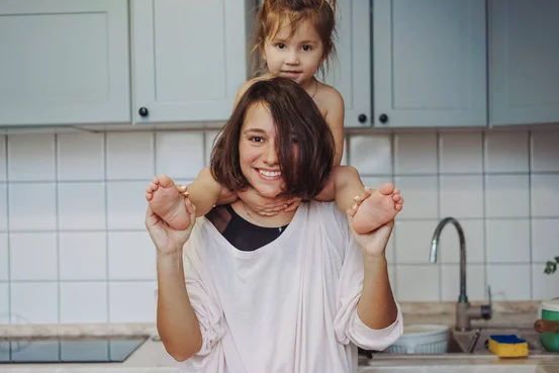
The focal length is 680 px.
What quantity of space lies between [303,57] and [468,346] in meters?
1.14

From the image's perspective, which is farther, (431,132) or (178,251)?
(431,132)

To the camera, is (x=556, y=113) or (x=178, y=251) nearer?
(x=178, y=251)

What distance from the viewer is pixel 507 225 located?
228 cm

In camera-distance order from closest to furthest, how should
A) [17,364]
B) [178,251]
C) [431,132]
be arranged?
[178,251]
[17,364]
[431,132]

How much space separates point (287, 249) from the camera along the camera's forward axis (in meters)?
1.26

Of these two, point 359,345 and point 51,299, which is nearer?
point 359,345

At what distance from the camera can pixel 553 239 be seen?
2.28 metres

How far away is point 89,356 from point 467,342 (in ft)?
3.75

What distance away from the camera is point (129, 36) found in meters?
1.94

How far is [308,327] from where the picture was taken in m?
1.24

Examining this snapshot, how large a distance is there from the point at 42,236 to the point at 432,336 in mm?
1321

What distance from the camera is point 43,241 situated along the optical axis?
2.32m

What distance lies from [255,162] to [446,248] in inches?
50.1

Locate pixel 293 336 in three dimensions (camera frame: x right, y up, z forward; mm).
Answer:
(26, -272, 1238)

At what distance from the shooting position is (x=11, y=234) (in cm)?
232

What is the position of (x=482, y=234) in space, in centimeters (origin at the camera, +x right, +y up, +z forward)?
(68, -16, 229)

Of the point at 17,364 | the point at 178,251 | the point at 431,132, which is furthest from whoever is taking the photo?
the point at 431,132

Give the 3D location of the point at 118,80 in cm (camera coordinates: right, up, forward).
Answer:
(-46, 30, 193)

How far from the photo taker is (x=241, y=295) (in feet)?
4.10

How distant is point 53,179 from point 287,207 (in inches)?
50.9

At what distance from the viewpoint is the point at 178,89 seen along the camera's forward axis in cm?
194

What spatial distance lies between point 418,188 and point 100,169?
42.4 inches
